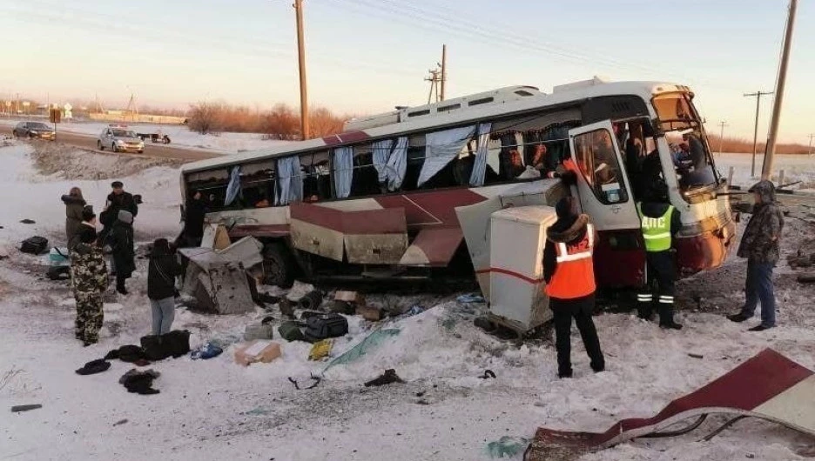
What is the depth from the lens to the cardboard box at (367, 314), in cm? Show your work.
Edges: (356, 311), (382, 315)
Physical span parallel to the image plane ≈ 36.9 cm
Span in the image = √((382 - 356)² + (315 - 311)²) = 26 px
Focal length ≈ 580 px
Distance from the camera = focal length · physical span / span in the image = 580 · 36.9 / 26 = 823.2 cm
